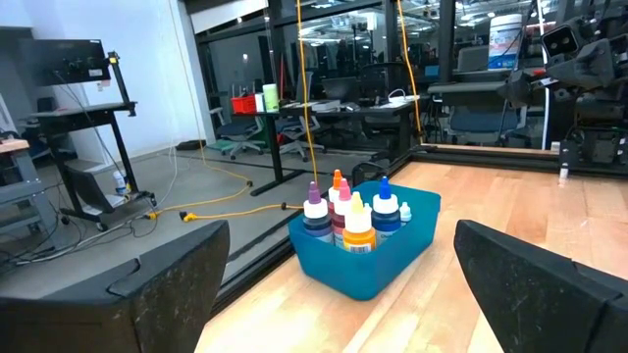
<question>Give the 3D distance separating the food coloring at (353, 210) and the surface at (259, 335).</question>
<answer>16 centimetres</answer>
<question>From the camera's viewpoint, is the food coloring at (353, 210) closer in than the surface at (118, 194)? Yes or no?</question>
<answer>yes</answer>
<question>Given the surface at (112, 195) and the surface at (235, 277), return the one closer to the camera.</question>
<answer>Going with the surface at (235, 277).</answer>
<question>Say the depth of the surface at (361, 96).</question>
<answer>250 centimetres or so.</answer>
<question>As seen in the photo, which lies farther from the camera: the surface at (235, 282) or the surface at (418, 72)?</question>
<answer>The surface at (418, 72).</answer>
